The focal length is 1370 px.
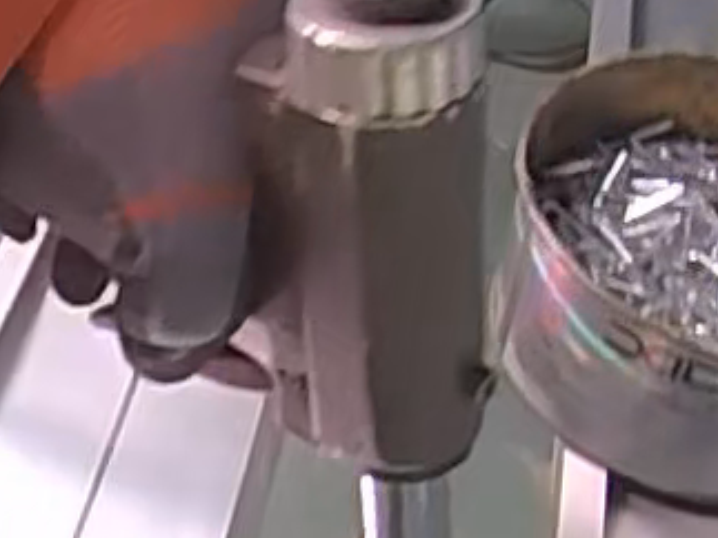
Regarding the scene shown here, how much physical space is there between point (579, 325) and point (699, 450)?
62mm

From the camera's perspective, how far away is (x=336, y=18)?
247mm

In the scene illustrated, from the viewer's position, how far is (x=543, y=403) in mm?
498

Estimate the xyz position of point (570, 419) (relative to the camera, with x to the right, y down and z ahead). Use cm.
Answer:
(7.6, 5.4, 48.6)

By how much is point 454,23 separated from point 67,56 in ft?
0.254

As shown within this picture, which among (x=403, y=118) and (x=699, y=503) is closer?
(x=403, y=118)

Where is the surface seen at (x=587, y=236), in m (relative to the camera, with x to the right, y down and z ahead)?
(0.084, -0.012, 0.500)

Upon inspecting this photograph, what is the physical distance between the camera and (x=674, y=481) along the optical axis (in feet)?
1.592

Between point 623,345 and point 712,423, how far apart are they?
0.139 ft

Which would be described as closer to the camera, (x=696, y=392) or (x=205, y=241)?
(x=205, y=241)

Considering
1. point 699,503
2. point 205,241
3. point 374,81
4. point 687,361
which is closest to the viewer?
point 374,81

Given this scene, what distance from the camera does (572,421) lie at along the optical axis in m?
0.486

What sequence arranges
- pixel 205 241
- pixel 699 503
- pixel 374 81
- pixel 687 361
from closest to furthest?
1. pixel 374 81
2. pixel 205 241
3. pixel 687 361
4. pixel 699 503

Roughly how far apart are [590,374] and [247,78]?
24.3 centimetres

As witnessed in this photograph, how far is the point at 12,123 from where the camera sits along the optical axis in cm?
33.6

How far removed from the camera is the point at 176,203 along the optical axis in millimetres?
271

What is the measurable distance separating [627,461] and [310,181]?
0.260m

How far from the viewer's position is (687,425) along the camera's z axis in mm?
467

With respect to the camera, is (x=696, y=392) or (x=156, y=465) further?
(x=156, y=465)

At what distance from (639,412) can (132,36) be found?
0.269 m

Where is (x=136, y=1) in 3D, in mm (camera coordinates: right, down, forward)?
(-42, -51, 264)

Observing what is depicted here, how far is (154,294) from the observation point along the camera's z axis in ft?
0.937

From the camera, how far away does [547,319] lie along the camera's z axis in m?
0.483
